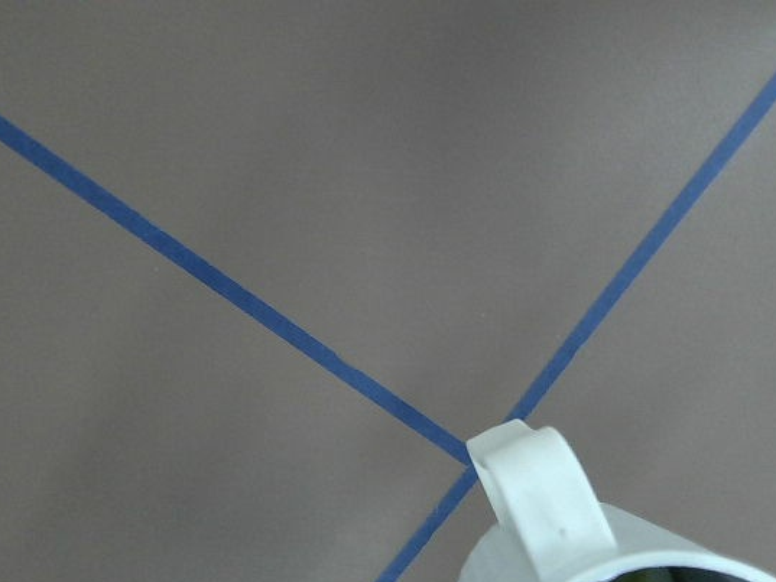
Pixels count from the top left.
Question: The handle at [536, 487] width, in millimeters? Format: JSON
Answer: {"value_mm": 23}

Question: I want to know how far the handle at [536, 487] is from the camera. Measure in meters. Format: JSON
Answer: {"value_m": 0.153}

